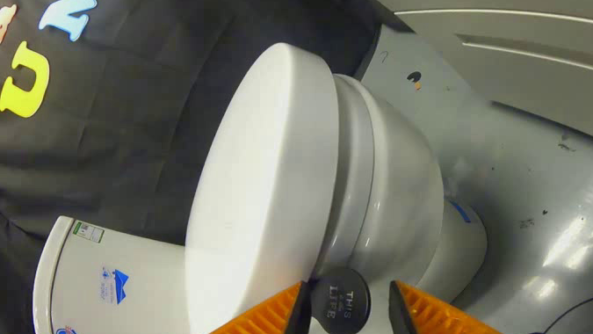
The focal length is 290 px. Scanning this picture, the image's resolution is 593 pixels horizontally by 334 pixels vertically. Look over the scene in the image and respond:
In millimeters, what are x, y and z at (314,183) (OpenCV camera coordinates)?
(10, 10, 154)

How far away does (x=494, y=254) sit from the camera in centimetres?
39.7

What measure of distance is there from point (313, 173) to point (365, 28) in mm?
1044

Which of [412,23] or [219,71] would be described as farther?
[219,71]

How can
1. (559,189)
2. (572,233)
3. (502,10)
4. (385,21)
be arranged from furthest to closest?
(385,21) > (559,189) > (572,233) > (502,10)

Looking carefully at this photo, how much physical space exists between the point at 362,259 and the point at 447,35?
13.08 inches

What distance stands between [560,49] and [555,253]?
360mm

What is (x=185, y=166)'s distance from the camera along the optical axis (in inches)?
39.84

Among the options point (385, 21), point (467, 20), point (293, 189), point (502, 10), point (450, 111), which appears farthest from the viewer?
point (385, 21)

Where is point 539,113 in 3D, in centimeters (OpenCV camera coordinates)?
(38.0, -10.1, 33.0)

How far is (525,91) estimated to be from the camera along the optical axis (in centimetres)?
29.8

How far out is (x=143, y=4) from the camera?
718mm

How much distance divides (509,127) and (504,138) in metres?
0.026

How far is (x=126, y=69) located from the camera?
31.69 inches

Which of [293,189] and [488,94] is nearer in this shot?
[293,189]

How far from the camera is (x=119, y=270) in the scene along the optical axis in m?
0.361

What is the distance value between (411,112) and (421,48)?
22.1 centimetres

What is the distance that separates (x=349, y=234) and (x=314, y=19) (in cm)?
97.4

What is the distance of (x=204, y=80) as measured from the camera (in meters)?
0.897

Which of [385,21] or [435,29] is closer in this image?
[435,29]

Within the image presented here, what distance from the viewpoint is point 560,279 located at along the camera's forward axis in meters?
0.270

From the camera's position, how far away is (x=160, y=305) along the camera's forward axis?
336mm

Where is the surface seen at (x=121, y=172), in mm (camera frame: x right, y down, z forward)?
(-670, 23, 947)
